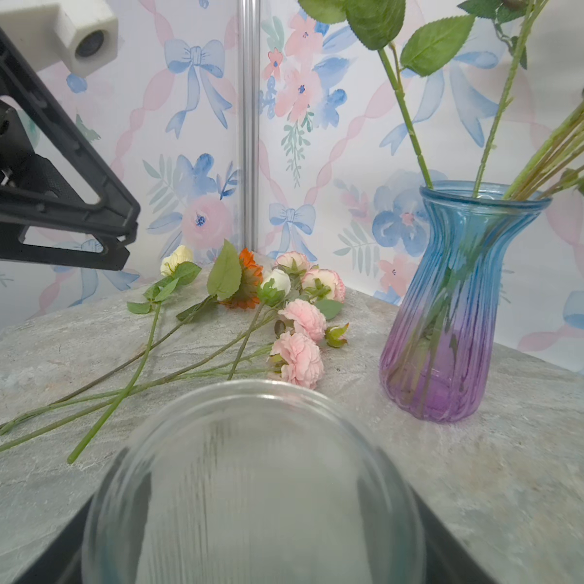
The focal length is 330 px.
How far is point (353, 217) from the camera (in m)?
0.646
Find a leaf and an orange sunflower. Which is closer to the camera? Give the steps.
Leaf: at (437, 41), depth: about 25.2 cm
Orange sunflower: at (246, 299), depth: about 56.1 cm
Comparison: 25.2 < 56.1
Closer: leaf
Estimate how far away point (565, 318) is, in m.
0.447
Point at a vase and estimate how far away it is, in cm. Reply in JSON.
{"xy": [440, 341], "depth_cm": 33.2}
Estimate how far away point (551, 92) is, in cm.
40.7
